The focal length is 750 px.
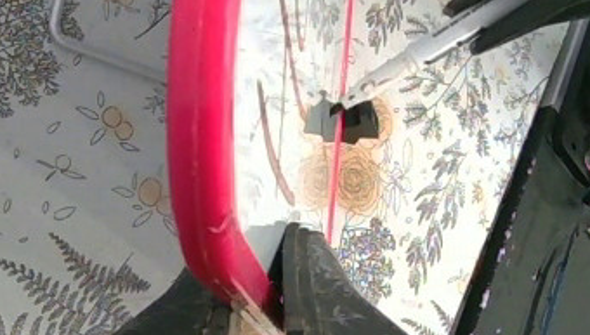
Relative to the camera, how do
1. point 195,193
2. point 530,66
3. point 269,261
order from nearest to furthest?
point 195,193, point 269,261, point 530,66

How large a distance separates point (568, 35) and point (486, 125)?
0.507 feet

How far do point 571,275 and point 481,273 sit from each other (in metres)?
0.10

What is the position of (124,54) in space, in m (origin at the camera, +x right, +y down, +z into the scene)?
(-0.077, -0.051, 0.332)

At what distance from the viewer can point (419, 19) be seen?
18.94 inches

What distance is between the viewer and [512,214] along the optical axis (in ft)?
1.65

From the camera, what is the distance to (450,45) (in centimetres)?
26.2

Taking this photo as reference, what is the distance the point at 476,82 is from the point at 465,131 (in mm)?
40

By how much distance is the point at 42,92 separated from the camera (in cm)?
30.4

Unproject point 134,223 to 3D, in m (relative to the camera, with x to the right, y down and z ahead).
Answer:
(-0.069, 0.024, 0.321)

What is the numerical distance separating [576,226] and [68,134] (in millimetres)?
387

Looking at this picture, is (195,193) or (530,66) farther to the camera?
(530,66)

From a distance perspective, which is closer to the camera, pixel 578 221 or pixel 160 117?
pixel 160 117

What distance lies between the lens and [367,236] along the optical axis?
1.350ft

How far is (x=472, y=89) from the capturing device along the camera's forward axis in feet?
1.65

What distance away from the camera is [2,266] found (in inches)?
11.08

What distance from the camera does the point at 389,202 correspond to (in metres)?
0.43

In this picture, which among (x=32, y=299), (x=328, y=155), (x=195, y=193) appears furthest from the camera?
(x=328, y=155)

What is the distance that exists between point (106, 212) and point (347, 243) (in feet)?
0.46

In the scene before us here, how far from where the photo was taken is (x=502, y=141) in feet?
1.69

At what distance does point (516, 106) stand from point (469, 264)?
13.3 centimetres

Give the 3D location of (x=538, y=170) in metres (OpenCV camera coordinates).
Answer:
(0.172, 0.002, 0.531)

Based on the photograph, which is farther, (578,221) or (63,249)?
(578,221)
